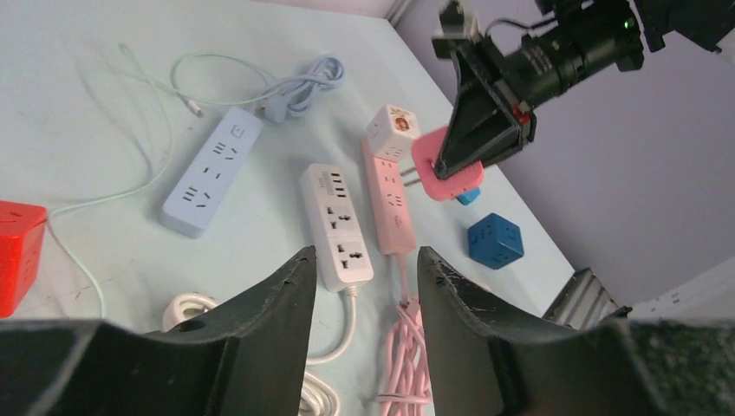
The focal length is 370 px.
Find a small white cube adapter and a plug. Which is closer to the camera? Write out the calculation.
Small white cube adapter: pixel (392, 132), depth ≈ 50.2 cm
Plug: pixel (461, 180), depth ≈ 33.5 cm
Compare the depths: 33.5 < 50.2
Closer to the camera: plug
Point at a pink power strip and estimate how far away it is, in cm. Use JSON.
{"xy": [388, 195], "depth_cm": 51.9}
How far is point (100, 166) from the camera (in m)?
0.356
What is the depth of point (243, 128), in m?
0.440
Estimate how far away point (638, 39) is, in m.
0.314
